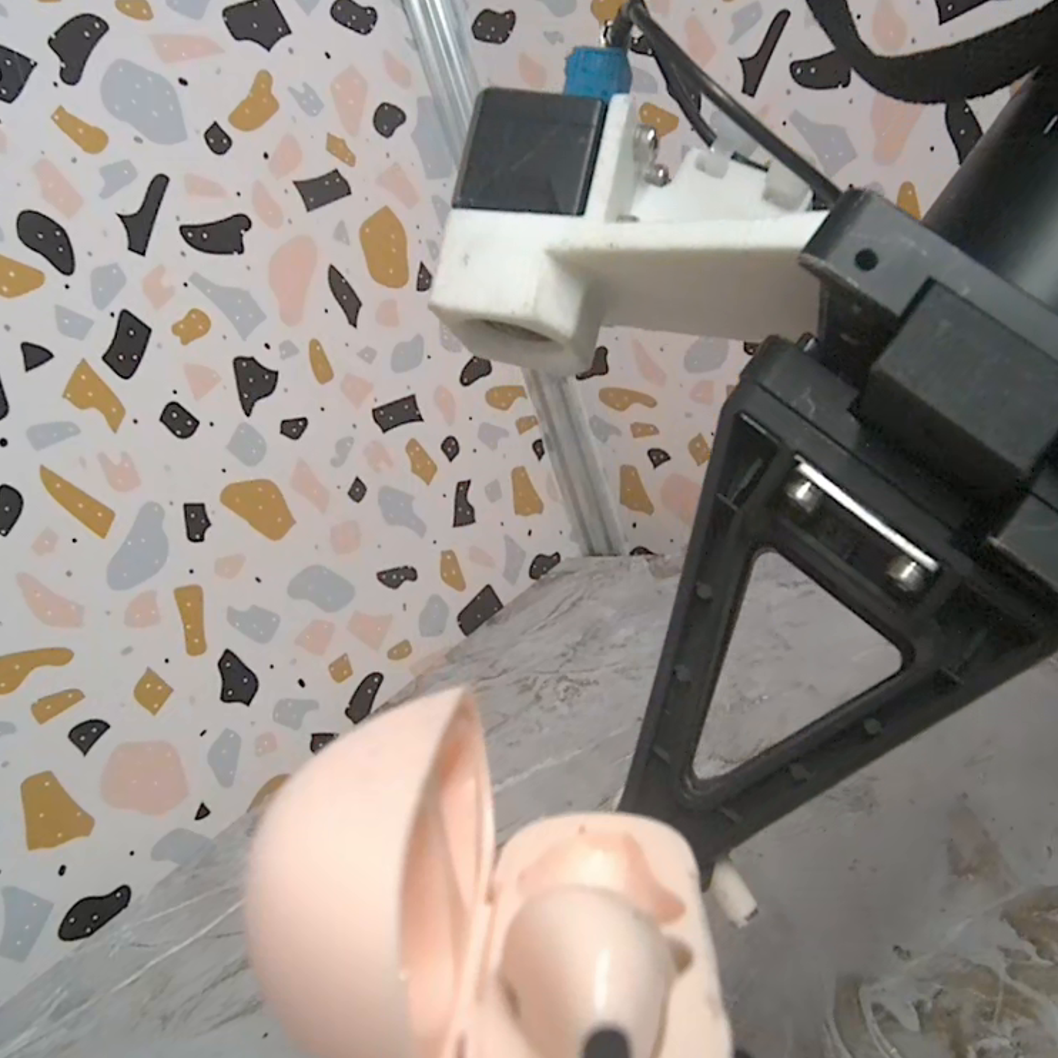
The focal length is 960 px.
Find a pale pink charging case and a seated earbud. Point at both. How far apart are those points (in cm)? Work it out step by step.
Pale pink charging case: at (387, 893), depth ≈ 7.1 cm
Seated earbud: at (586, 970), depth ≈ 7.1 cm
Gap in the image plane ≈ 1.6 cm
Depth gap = 7.1 - 7.1 = 0.0 cm
Straight-line distance = √(gap in the image plane² + depth gap²) = √(1.6² + 0.0²) = 1.6 cm
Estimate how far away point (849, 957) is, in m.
0.416
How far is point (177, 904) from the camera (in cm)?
63.5
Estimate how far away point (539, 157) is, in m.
0.191
